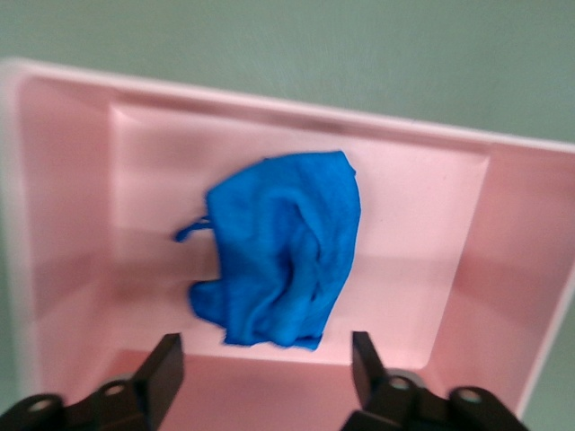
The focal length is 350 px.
left/right shift for the rag at pixel (282, 248) - right by 0.6 centimetres
